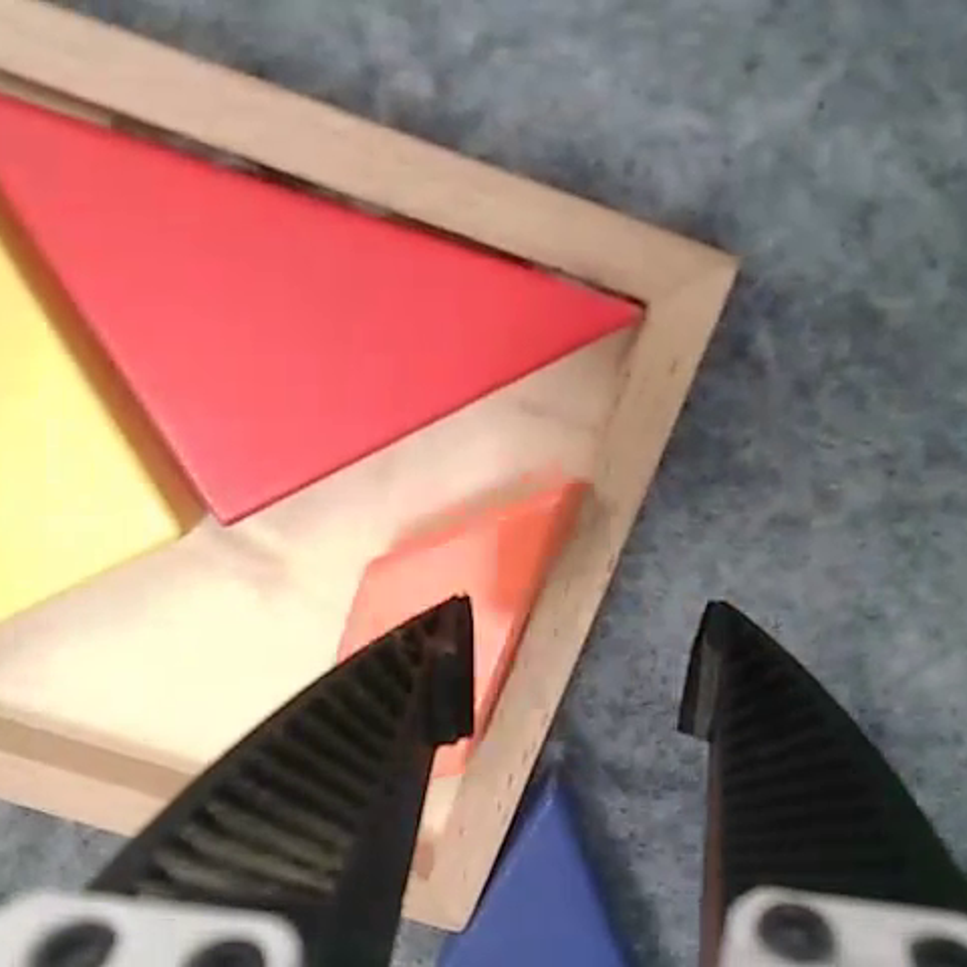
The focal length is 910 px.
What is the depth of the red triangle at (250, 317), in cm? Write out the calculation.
Actual size ≈ 4.5 cm
Edges: (196, 491), (291, 189)
Apparent size = √((291 - 196)² + (491 - 189)²) = 317 px
Depth = focal length × actual size / apparent size = 910 × 4.5 / 317 = 12.9 cm
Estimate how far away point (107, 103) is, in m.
0.119
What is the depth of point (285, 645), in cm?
15.0
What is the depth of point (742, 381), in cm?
13.5
